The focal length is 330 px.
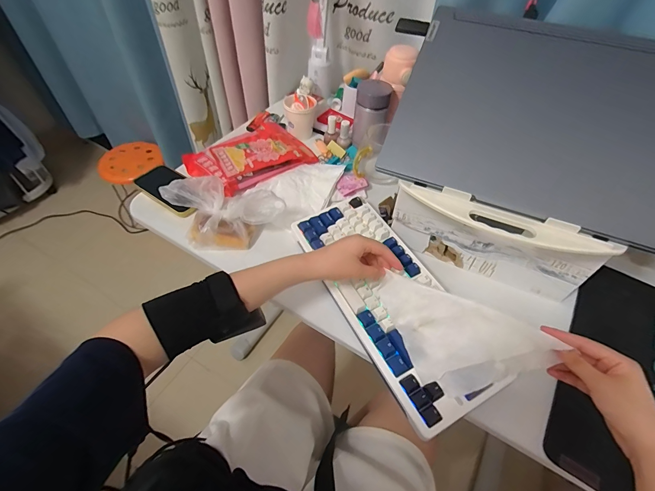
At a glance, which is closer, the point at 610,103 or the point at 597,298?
the point at 610,103

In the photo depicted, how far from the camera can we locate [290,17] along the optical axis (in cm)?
74.4

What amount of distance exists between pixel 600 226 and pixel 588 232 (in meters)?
0.022

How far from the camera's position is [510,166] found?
442 millimetres

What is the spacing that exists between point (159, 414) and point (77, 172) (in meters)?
1.488

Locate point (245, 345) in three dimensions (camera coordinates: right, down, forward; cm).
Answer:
(-30.4, 36.7, 122.1)

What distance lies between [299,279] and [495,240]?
29.2 centimetres

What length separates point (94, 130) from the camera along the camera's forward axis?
5.473ft

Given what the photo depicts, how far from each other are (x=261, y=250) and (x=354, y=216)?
168mm

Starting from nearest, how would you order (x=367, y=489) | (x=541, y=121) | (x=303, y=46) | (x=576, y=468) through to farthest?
(x=576, y=468), (x=541, y=121), (x=367, y=489), (x=303, y=46)

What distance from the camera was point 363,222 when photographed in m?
0.550

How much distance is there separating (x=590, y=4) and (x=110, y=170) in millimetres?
1623

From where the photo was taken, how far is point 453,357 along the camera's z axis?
40.3 cm

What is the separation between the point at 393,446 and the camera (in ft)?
1.764

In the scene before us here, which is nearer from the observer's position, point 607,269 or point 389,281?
point 389,281

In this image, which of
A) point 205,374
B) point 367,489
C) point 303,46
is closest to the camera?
point 367,489

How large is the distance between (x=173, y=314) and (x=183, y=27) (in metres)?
0.862

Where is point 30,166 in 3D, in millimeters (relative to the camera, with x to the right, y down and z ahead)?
(-1316, -349, 1466)

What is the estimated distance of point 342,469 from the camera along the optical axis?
499mm

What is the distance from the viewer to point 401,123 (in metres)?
0.441

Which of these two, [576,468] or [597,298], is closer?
[576,468]

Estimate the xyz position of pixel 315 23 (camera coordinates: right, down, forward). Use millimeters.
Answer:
(-24, -430, 641)

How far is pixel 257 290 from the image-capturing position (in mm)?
381
